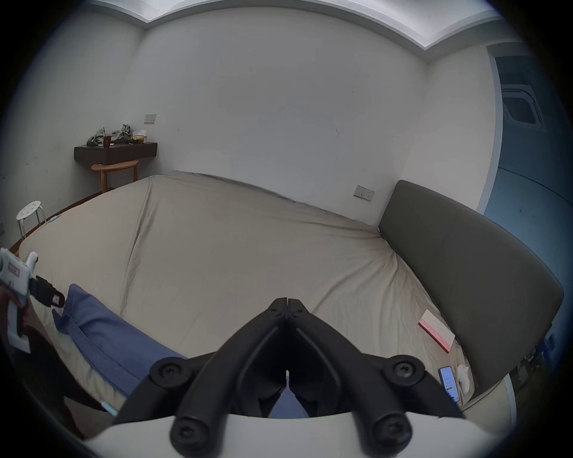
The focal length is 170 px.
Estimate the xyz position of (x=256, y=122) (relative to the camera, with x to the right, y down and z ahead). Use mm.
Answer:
(-235, -845, 1161)

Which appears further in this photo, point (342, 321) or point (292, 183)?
point (292, 183)

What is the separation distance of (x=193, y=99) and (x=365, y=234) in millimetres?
1844

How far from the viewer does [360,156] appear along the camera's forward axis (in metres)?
1.223

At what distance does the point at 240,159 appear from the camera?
51.17 inches

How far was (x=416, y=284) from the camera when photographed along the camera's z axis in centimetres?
73.5

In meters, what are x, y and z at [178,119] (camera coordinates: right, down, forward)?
(-0.983, -1.007, 1.138)

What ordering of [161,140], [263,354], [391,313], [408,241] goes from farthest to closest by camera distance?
1. [161,140]
2. [408,241]
3. [391,313]
4. [263,354]

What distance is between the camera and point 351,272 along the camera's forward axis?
26.92 inches

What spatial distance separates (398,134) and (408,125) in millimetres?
151

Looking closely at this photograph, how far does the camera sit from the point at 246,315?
1.270 ft

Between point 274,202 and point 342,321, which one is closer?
point 342,321

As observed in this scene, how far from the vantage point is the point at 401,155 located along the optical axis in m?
1.171

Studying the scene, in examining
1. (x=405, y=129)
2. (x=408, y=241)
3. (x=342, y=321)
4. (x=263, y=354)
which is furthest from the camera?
(x=405, y=129)

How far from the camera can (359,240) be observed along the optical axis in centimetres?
104.4

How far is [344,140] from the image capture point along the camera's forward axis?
3.873 feet

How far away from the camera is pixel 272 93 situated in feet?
3.447

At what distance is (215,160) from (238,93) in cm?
60.9

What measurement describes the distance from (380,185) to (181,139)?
183.9cm

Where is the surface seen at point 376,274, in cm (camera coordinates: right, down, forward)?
(43.6, 21.7, 72.8)

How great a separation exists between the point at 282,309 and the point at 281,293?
0.421m

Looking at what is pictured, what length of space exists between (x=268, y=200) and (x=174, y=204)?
0.658 meters

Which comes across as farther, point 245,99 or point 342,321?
point 245,99
